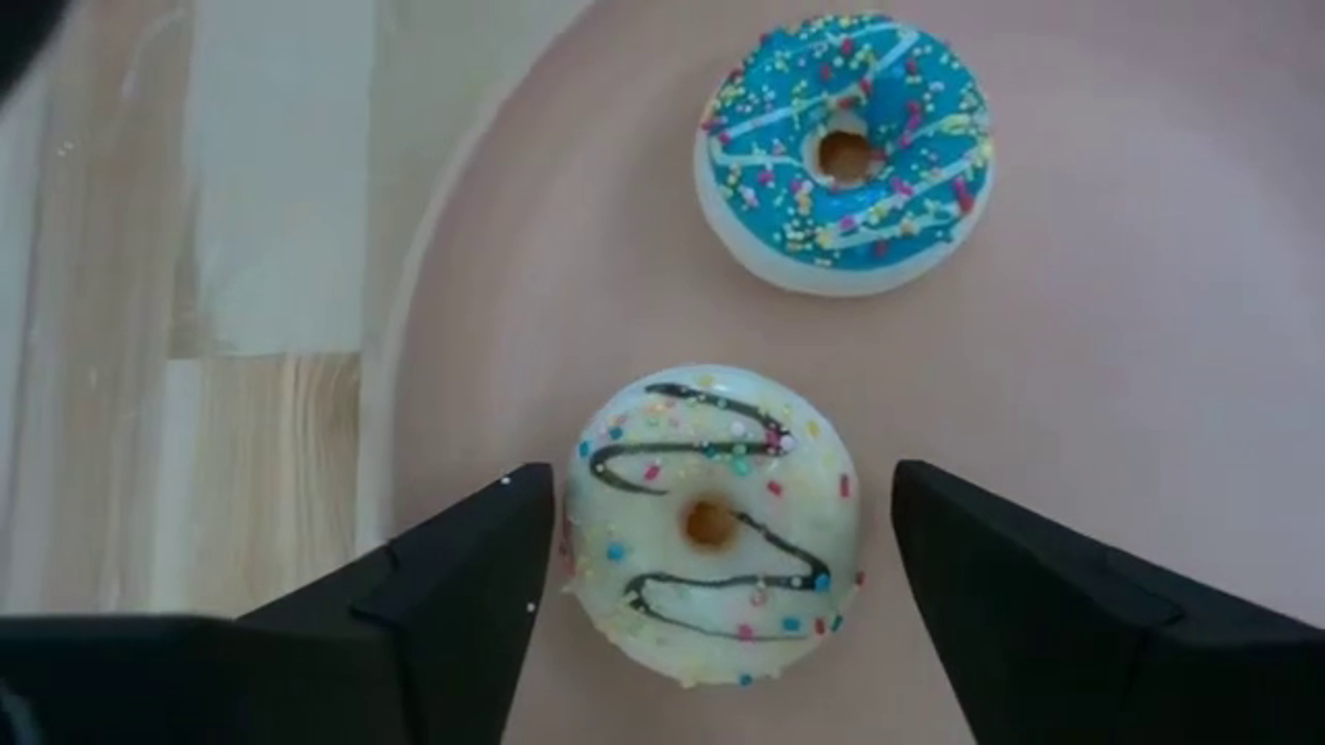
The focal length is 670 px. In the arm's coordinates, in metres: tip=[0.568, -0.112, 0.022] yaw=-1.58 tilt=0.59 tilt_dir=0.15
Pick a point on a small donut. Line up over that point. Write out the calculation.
Small donut: at (843, 145)
Going straight down, the gripper lands at: (729, 496)
Gap right in the image ~ 0.020 m
Gap up in the image ~ 0.054 m
Image right, in the arm's axes = (cos(yaw), sin(yaw)) = (cos(-1.58), sin(-1.58)) = (-0.009, -1.000)
Image up, in the arm's axes = (-sin(yaw), cos(yaw)) = (1.000, -0.009)
Move = gap right * image right + gap up * image up = 0.020 * (-0.009, -1.000) + 0.054 * (1.000, -0.009) = (0.054, -0.020) m
Goal = tip + move = (0.568, -0.112) + (0.054, -0.020) = (0.622, -0.132) m
Length of the move = sqrt(0.054**2 + (-0.020)**2) = 0.058 m
Lined up already (within 0.02 m)? 0.058 >= 0.02, so no
